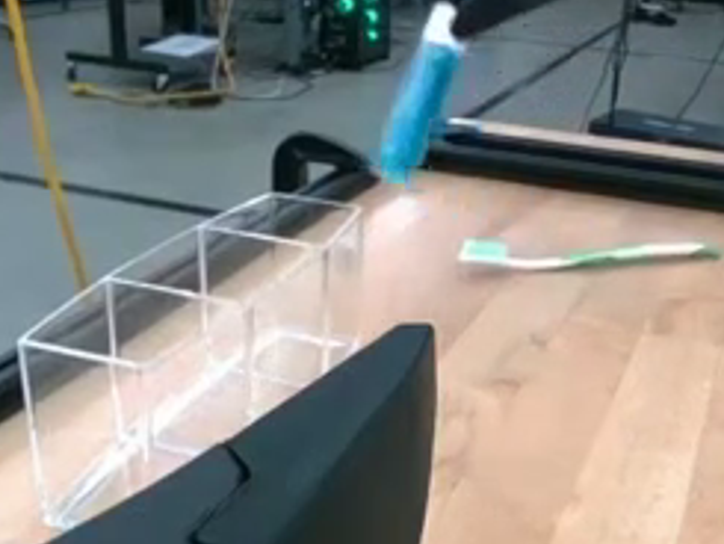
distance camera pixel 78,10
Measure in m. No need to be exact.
about 5.48 m
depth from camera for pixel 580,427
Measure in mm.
about 445 mm
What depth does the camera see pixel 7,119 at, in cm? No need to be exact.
about 404 cm
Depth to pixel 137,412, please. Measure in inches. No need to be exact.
about 18 in
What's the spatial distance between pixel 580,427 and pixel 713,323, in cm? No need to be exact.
about 14 cm
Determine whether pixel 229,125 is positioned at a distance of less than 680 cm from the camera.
yep
